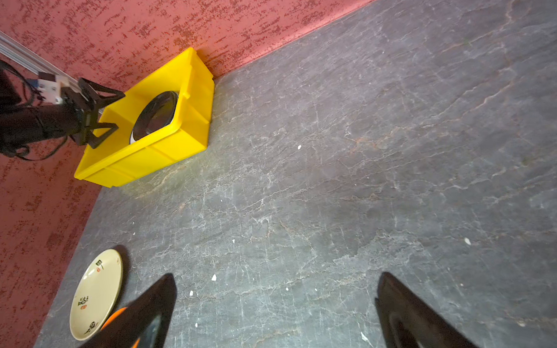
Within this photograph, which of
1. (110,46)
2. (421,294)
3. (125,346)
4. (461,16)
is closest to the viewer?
(125,346)

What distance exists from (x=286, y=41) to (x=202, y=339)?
57.8 centimetres

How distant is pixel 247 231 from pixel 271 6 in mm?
450

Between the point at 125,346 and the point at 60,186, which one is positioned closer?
the point at 125,346

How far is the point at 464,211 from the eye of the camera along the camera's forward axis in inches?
8.82

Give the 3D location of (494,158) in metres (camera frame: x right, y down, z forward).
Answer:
(0.235, -0.016, 0.230)

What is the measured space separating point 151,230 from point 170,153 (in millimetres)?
163

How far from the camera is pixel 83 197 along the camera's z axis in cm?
62.8

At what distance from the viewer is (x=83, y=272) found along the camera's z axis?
1.607ft

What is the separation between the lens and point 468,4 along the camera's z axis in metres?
0.315

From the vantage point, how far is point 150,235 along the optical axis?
1.423ft

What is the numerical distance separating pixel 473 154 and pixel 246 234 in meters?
0.309

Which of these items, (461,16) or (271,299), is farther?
(461,16)

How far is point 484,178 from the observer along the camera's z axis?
227mm

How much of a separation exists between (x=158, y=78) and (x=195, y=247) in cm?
44.4

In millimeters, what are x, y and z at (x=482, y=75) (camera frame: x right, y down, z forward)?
(261, -119, 268)

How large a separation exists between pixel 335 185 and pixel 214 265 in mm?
226

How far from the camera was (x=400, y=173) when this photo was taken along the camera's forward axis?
0.266 m

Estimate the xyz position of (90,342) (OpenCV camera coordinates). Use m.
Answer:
(-0.058, 0.048, 0.063)

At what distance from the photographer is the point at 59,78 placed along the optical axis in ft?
1.387

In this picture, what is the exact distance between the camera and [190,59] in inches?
18.39

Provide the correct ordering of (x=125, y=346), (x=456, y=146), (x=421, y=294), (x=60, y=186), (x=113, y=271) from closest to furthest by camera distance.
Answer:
(x=125, y=346), (x=421, y=294), (x=456, y=146), (x=113, y=271), (x=60, y=186)

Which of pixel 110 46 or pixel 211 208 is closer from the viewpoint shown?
pixel 211 208
